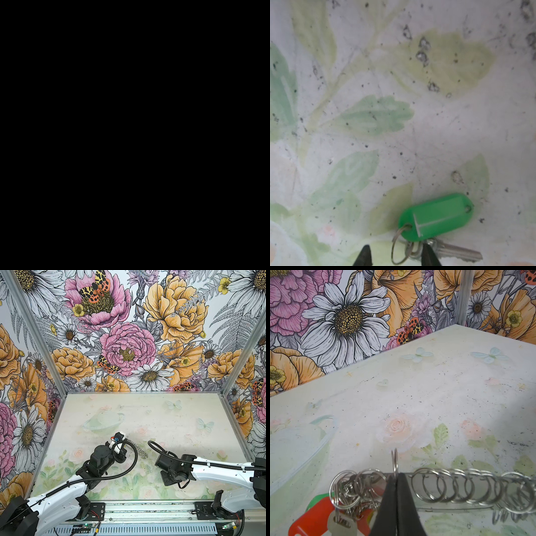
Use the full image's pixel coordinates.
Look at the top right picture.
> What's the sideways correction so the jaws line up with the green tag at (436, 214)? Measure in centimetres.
2.6 centimetres right
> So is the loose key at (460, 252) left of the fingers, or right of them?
right
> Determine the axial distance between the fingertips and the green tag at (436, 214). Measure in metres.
0.016 metres
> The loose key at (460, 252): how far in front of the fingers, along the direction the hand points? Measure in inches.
0.6 inches
